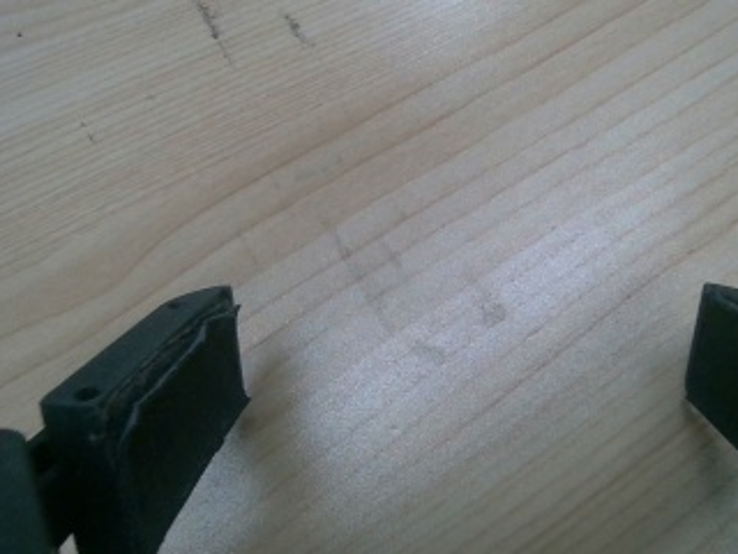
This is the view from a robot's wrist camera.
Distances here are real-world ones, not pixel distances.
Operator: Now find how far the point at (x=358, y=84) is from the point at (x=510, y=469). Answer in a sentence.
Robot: The distance is about 10.4 cm.
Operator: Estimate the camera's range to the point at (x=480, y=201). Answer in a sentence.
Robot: The depth is 11.9 cm.
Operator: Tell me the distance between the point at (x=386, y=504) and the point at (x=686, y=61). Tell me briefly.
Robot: Around 13.6 cm, point to point.
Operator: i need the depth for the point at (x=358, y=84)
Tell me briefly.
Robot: 13.7 cm or so.
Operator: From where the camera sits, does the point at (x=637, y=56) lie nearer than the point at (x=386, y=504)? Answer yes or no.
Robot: no
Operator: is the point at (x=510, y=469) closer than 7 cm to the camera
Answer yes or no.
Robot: no
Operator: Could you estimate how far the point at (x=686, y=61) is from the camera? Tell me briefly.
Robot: About 12.9 cm from the camera.
